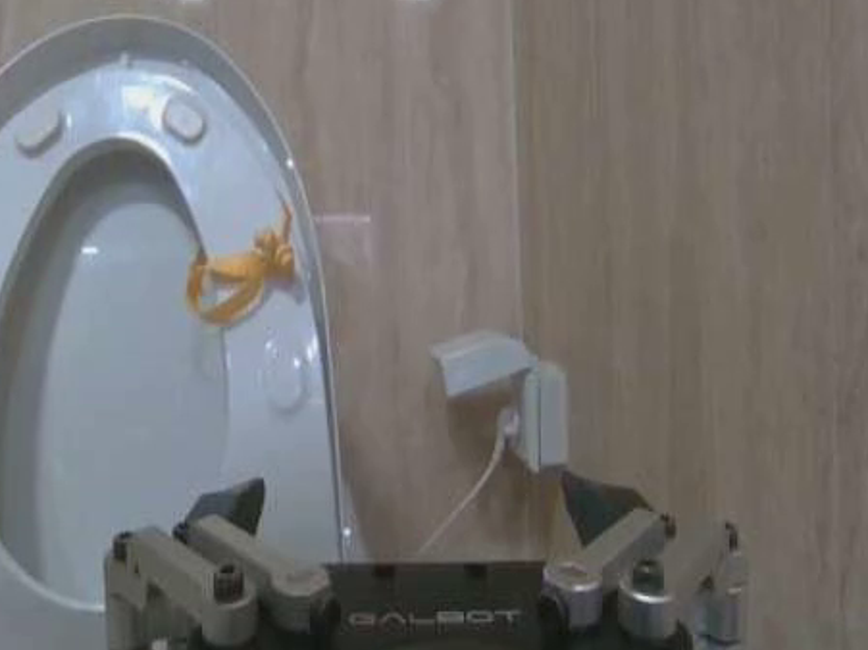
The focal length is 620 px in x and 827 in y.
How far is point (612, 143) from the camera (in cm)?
60.4
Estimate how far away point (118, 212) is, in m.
0.58
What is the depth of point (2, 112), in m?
0.57
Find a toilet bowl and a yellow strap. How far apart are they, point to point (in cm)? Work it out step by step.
Toilet bowl: pixel (47, 400), depth ≈ 54.2 cm
Yellow strap: pixel (268, 262), depth ≈ 52.4 cm
Difference in the image plane ≈ 22.0 cm
Depth difference = 54.2 - 52.4 = 1.8 cm
Straight-line distance = √(difference in the image plane² + depth difference²) = √(22.0² + 1.8²) = 22.1 cm
